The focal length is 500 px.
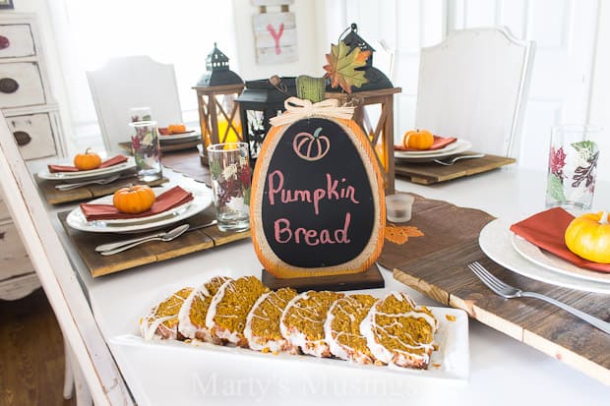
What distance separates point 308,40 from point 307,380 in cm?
375

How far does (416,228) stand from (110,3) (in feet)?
9.63

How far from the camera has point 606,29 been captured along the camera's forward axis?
2223 millimetres

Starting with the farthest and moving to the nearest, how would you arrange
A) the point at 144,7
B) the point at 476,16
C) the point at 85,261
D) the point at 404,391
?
the point at 144,7 → the point at 476,16 → the point at 85,261 → the point at 404,391

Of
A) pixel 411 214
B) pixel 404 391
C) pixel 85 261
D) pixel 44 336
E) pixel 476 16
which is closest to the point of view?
pixel 404 391

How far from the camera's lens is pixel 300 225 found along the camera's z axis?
78cm

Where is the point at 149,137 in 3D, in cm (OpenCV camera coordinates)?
(-45, -19, 144)

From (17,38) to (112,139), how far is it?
72 centimetres

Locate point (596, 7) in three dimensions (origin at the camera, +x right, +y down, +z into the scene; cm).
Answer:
(130, -87, 223)

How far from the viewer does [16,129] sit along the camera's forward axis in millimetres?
2500

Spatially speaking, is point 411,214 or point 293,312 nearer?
point 293,312

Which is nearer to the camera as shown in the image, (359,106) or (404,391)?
(404,391)

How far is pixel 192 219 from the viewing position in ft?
3.60

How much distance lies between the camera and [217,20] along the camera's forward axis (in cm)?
357

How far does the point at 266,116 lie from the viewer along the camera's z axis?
127 cm

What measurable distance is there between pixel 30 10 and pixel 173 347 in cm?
304

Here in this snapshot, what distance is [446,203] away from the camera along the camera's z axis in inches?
44.1

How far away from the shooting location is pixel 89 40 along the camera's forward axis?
314cm

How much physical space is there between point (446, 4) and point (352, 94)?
7.54 feet

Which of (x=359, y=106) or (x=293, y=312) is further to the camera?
(x=359, y=106)

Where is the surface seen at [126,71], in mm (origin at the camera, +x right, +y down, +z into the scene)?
(-851, -628, 2391)

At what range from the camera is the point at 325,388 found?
0.54 m

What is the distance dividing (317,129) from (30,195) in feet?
1.28
